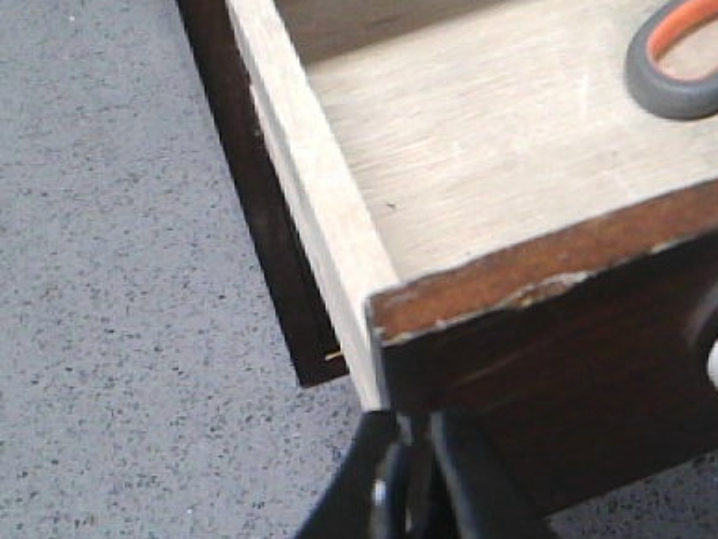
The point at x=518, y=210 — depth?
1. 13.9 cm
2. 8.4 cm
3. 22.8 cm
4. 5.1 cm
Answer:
3.
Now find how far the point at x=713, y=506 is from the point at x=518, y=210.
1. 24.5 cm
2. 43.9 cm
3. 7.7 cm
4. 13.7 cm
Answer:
4.
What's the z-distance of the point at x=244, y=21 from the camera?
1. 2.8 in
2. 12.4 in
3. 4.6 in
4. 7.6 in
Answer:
4.
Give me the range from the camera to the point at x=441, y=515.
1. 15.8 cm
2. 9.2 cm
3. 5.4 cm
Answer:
2.
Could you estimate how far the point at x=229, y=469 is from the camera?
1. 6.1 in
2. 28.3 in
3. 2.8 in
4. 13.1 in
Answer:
4.
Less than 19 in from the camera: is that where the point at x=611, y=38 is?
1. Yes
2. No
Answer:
1.
